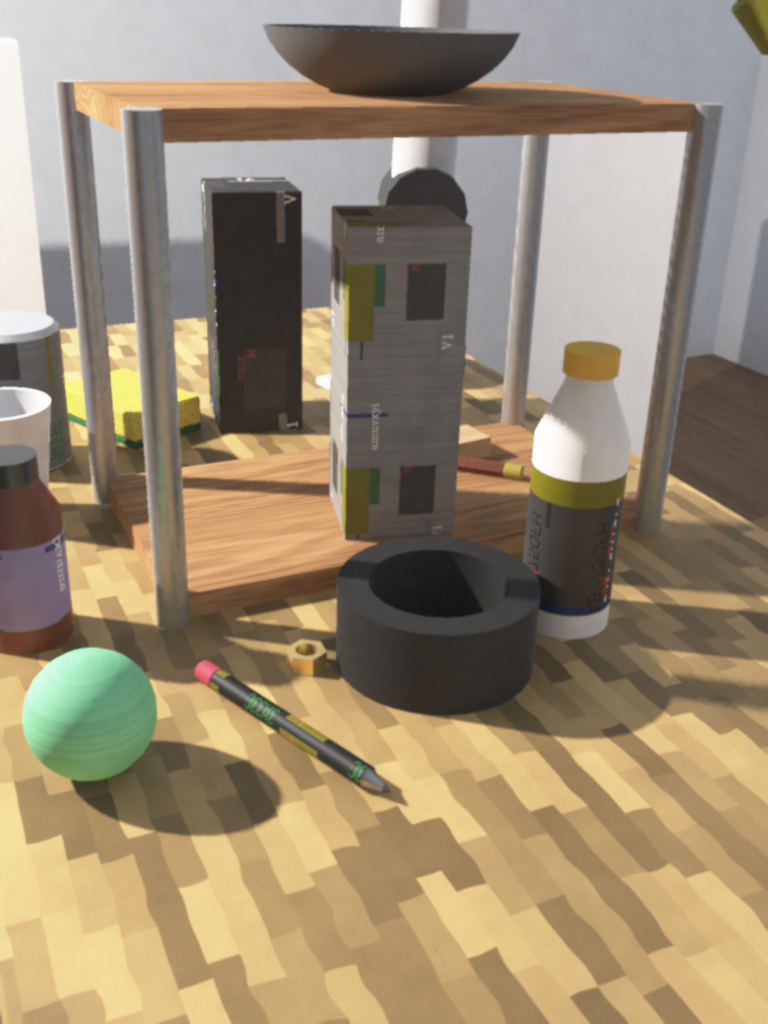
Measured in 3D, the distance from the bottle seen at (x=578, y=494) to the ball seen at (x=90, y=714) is 0.279 meters.
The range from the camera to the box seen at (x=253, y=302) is 0.867 meters.
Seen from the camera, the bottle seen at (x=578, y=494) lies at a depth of 0.590 meters.
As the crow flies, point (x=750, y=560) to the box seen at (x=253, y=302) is 0.426 meters.
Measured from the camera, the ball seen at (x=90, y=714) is 0.471 meters away.
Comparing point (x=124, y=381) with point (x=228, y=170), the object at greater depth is point (x=228, y=170).
